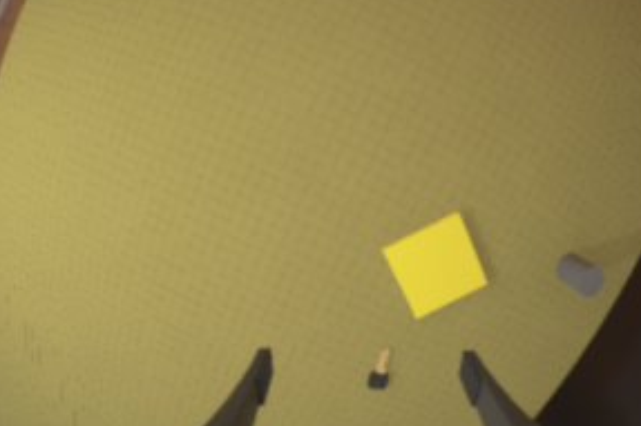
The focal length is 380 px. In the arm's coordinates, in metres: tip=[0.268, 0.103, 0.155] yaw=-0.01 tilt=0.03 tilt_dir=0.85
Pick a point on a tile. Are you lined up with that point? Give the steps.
Tile: at (436, 264)
Going straight down, the gripper lands at: (354, 254)
Gap right in the picture: about 0.069 m
Gap up in the picture: about -0.006 m
Picture right, in the arm's axes = (cos(yaw), sin(yaw)) = (cos(-0.01), sin(-0.01)) = (1.000, -0.010)
Picture up, in the arm's axes = (-sin(yaw), cos(yaw)) = (0.010, 1.000)
Move = gap right * picture right + gap up * picture up = 0.069 * (1.000, -0.010) + (-0.006) * (0.010, 1.000) = (0.069, -0.007) m
Target = tip + move = (0.268, 0.103) + (0.069, -0.007) = (0.337, 0.096) m
Distance to move = sqrt(0.069^2 + (-0.007)^2) = 0.069 m
Lined up (within 0.02 m)? 0.069 >= 0.02, so no
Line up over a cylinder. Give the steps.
Cylinder: at (579, 275)
Going straight down, the gripper lands at: (354, 254)
Gap right in the picture: about 0.195 m
Gap up in the picture: about -0.005 m
Picture right, in the arm's axes = (cos(yaw), sin(yaw)) = (cos(-0.01), sin(-0.01)) = (1.000, -0.010)
Picture up, in the arm's axes = (-sin(yaw), cos(yaw)) = (0.010, 1.000)
Move = gap right * picture right + gap up * picture up = 0.195 * (1.000, -0.010) + (-0.005) * (0.010, 1.000) = (0.195, -0.007) m
Target = tip + move = (0.268, 0.103) + (0.195, -0.007) = (0.463, 0.096) m
Distance to move = sqrt(0.195^2 + (-0.007)^2) = 0.195 m
Lined up before the move (within 0.02 m)? 0.195 >= 0.02, so no
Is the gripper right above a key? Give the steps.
Key: at (378, 373)
Going straight down, the gripper lands at: (354, 254)
Gap right in the picture: about 0.025 m
Gap up in the picture: about -0.118 m
Picture right, in the arm's axes = (cos(yaw), sin(yaw)) = (cos(-0.01), sin(-0.01)) = (1.000, -0.010)
Picture up, in the arm's axes = (-sin(yaw), cos(yaw)) = (0.010, 1.000)
Move = gap right * picture right + gap up * picture up = 0.025 * (1.000, -0.010) + (-0.118) * (0.010, 1.000) = (0.024, -0.118) m
Target = tip + move = (0.268, 0.103) + (0.024, -0.118) = (0.292, -0.015) m
Distance to move = sqrt(0.024^2 + (-0.118)^2) = 0.120 m
Lined up (within 0.02 m)? 0.120 >= 0.02, so no
